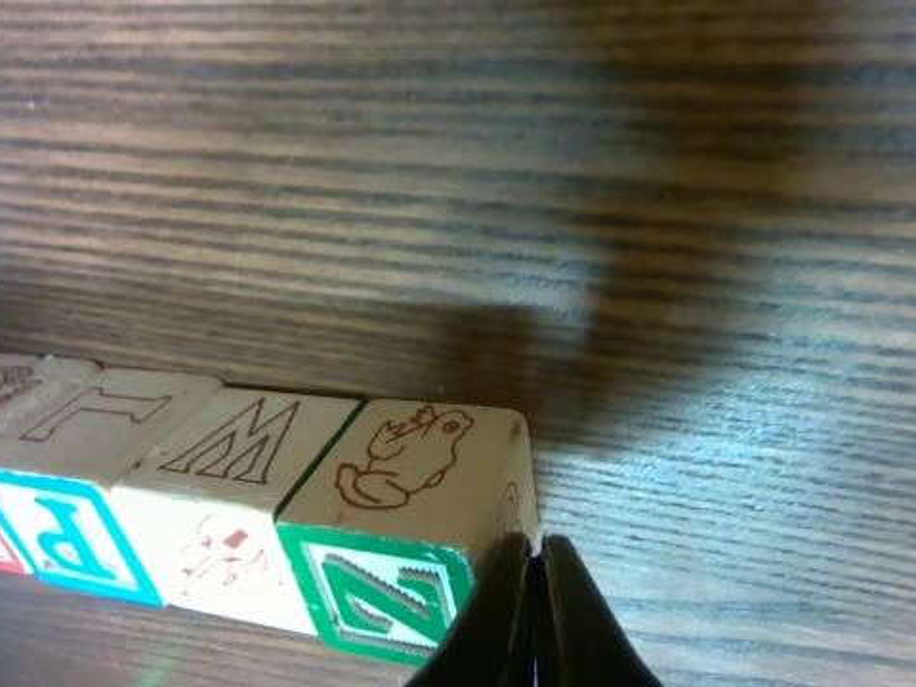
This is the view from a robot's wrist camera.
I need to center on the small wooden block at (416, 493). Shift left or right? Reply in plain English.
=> The small wooden block at (416, 493)? left.
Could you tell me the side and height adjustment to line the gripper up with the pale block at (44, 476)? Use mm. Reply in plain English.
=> Adjust 78 mm to the left and 10 mm up.
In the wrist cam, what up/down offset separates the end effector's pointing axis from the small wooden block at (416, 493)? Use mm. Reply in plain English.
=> Jog 13 mm up.
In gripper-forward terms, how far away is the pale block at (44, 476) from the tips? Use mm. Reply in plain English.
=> About 8 mm, forward only.
